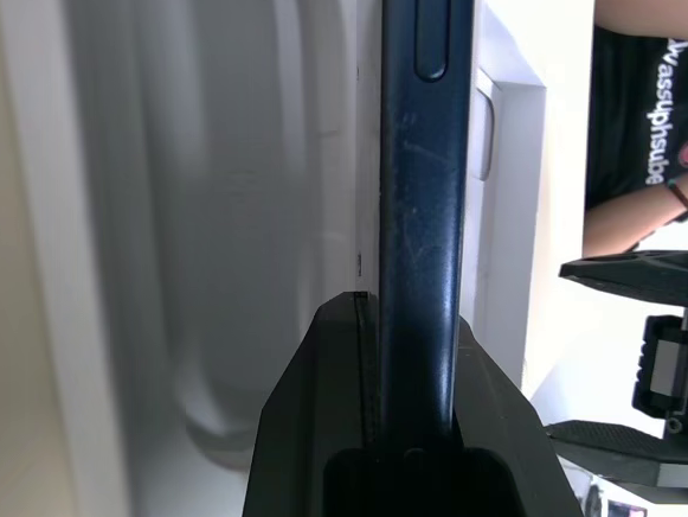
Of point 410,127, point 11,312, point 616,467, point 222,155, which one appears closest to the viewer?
point 410,127

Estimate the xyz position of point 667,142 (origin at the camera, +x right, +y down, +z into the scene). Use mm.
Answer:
(531, -190, 773)

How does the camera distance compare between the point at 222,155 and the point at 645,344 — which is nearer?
the point at 222,155

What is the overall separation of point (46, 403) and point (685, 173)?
37.22 inches

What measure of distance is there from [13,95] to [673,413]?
0.206 m

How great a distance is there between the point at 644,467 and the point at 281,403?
0.481 feet

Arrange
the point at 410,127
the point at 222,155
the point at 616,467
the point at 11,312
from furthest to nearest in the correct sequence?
the point at 616,467
the point at 222,155
the point at 11,312
the point at 410,127

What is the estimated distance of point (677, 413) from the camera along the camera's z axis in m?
0.162

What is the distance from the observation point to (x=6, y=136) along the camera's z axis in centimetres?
7.6

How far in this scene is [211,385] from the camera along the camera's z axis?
101 mm

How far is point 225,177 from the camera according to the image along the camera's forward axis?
0.109 meters

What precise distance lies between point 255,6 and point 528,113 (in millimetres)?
176

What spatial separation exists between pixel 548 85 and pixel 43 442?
25.9 centimetres

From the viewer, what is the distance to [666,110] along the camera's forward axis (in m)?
0.761

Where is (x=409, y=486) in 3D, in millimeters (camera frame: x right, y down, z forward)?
(8, 29, 59)

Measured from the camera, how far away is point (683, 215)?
787mm

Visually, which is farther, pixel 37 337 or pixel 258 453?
pixel 37 337

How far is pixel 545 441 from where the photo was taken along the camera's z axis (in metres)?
0.065

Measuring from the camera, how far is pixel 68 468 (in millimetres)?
87

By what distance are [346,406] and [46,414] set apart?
6.1cm

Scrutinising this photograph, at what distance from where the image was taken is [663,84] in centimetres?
75.2

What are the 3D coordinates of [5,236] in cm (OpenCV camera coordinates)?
(-5.7, -0.4, 7.8)
